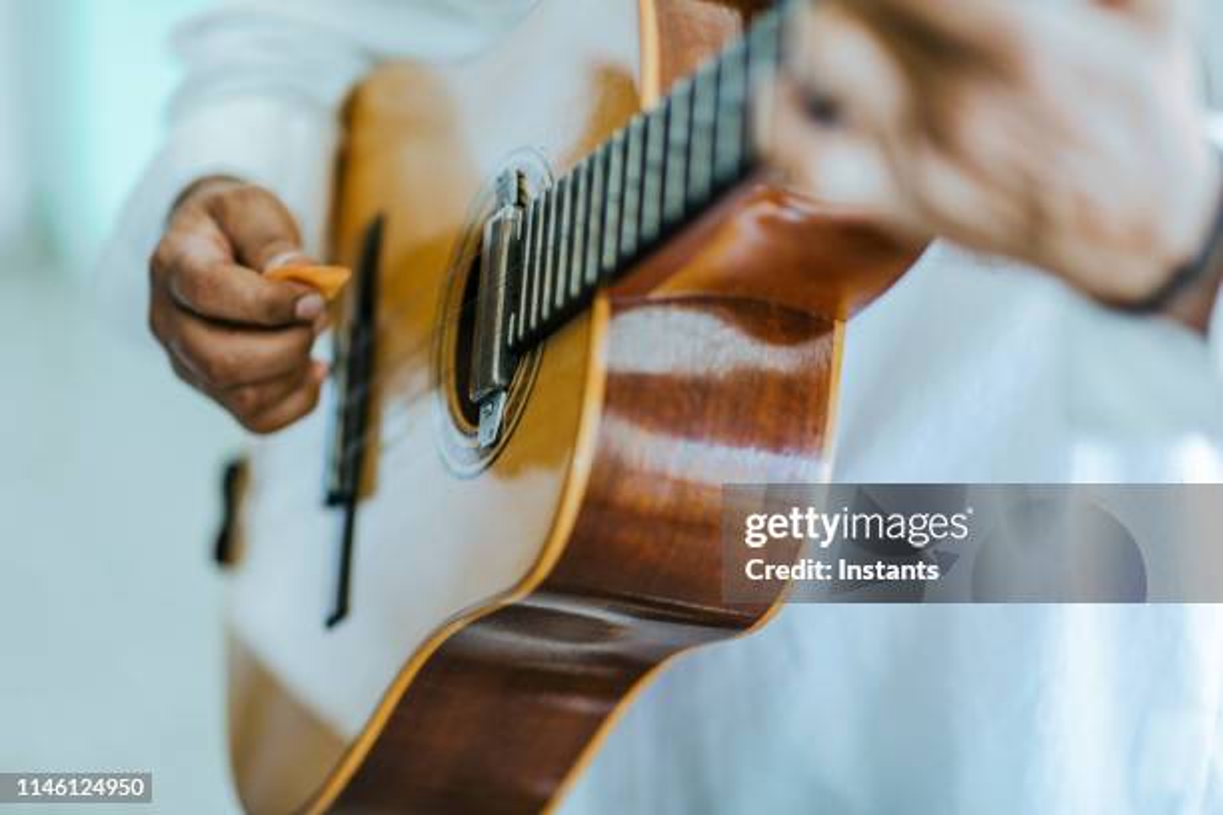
Q: Less than 200 cm from the camera: is that where the orange guitar pick is? (yes/no)
A: yes
Q: Nearer to camera: the spot at pixel (494, 514), or the spot at pixel (270, 300)?
A: spot at pixel (494, 514)
Q: Checking: how far is the spot at pixel (788, 58) from my camera right now? Give it in cm. Round it. Just the number.
A: 53
Q: What's the distance to the spot at pixel (786, 424) from the camera position? Give it in cm. Round it. Just the number.
A: 65
